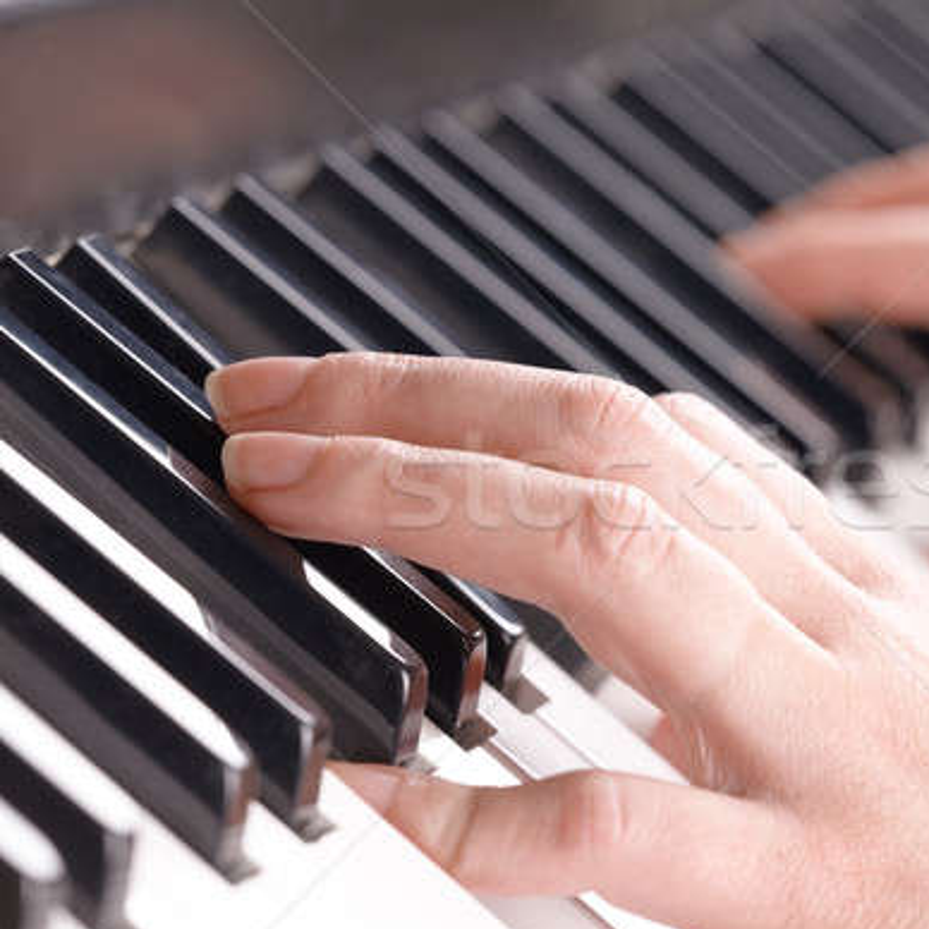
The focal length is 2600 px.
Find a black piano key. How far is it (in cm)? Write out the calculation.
Pixel: (207, 439)
Edge pixels: (34, 257), (480, 683)
Size in pixels = sqrt((480 - 34)^2 + (683 - 257)^2) = 617 px
Actual size: about 8.0 cm
Depth = focal length * actual size / size in pixels = 2600 * 8.0 / 617 = 33.7 cm
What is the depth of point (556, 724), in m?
0.346
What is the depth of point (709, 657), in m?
0.323
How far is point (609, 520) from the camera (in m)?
0.320
